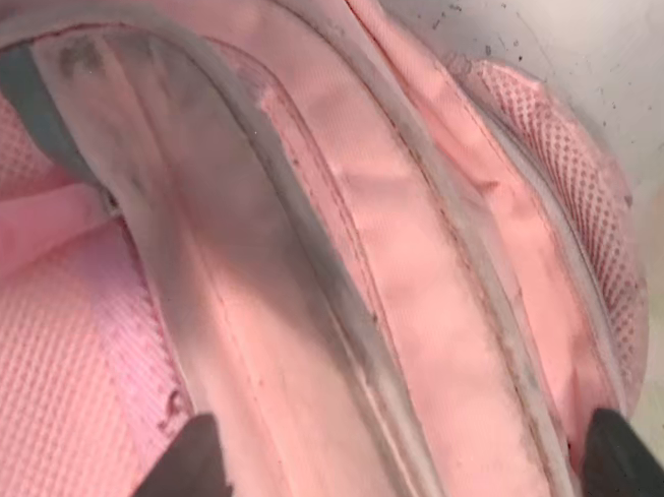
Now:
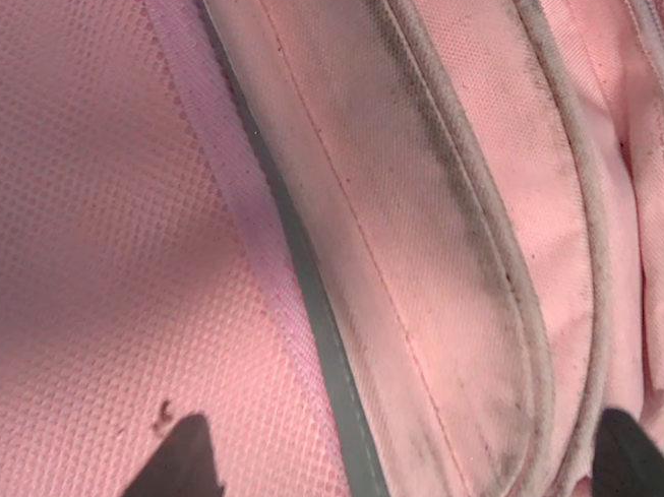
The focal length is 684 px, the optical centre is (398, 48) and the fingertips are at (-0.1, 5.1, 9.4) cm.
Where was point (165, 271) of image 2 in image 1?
out of view
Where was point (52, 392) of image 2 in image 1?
out of view
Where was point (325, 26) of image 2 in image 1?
[334, 464]
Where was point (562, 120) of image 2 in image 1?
[549, 485]
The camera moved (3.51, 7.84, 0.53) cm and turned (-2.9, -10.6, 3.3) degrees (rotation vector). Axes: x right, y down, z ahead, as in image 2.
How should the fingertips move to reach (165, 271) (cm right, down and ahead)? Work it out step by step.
Same point in image 1: out of view, so can't triangulate
Depth by eye ≈ 15.4 cm
Right of the camera ≈ -5.2 cm
Down from the camera ≈ 4.7 cm
Offset = (right, down, depth) - fingertips = (-5.2, 4.7, 15.4) - (-0.1, 5.1, 9.4) = (-5.1, -0.4, 6.0) cm
Between the fingers? no
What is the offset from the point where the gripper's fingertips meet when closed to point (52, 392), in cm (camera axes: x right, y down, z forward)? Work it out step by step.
Same point in image 1: out of view, so can't triangulate
Depth by eye ≈ 14.6 cm
Right of the camera ≈ -7.4 cm
Down from the camera ≈ 6.8 cm
Offset = (right, down, depth) - fingertips = (-7.4, 6.8, 14.6) - (-0.1, 5.1, 9.4) = (-7.3, 1.7, 5.2) cm
Between the fingers? no
